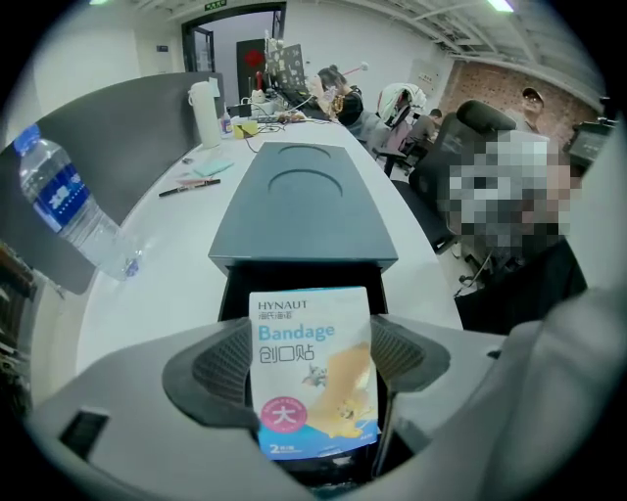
**How far away from the viewer does the surface at (247, 229) sit in m? A rough figure will do.**
0.11

**How far away from the viewer does the surface at (291, 159) sit in m? A rough figure will do.**
0.19

**How far away from the viewer does the surface at (349, 297) sit in m? A rough figure will do.**
0.09

